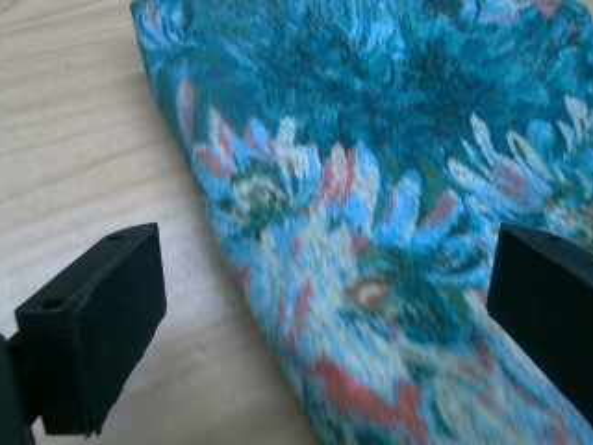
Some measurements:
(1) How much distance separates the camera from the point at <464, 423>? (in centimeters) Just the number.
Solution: 9.3
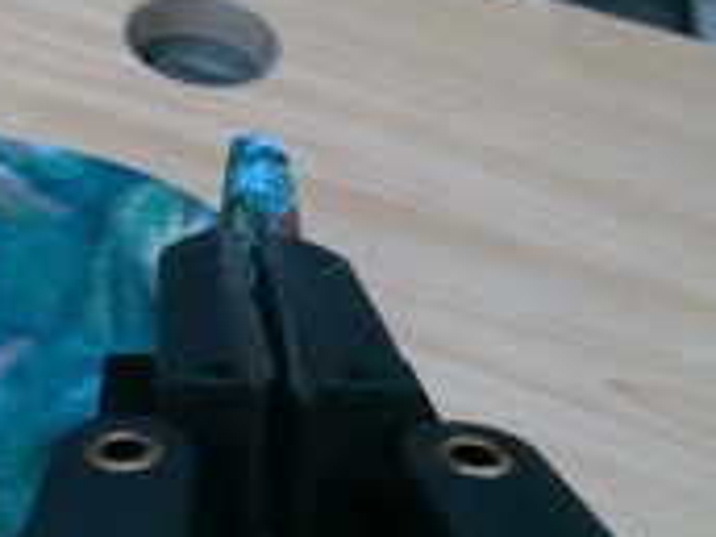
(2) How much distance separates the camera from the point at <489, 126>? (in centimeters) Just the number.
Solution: 29.3
